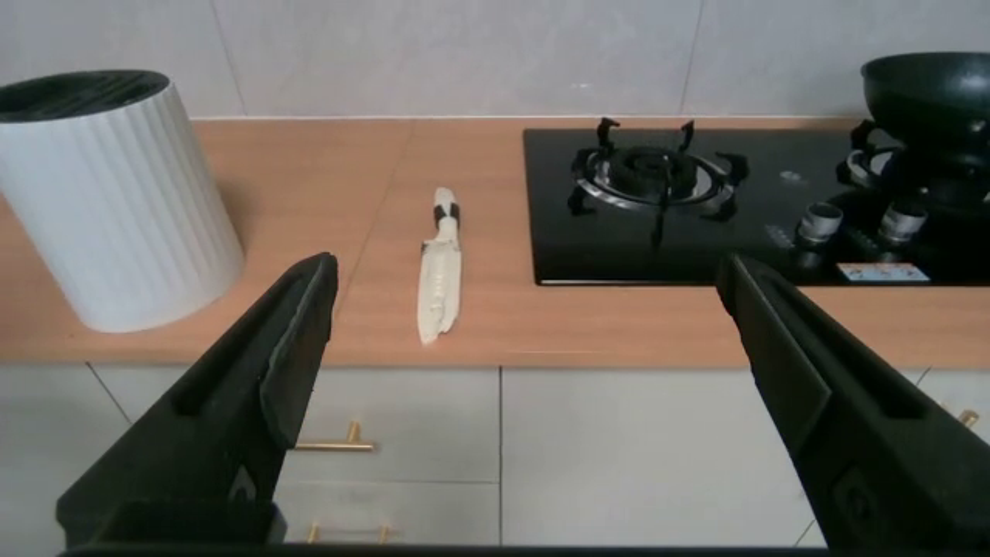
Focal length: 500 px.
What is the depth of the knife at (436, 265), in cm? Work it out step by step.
Actual size: about 4.1 cm
Opposite edges: (422, 265), (460, 267)
Size in the image = sqrt((460 - 422)^2 + (267 - 265)^2) = 38 px
Distance = focal length * actual size / size in the image = 500 * 4.1 / 38 = 53.9 cm
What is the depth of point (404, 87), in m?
0.892
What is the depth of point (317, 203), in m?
0.662
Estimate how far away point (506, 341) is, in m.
0.463
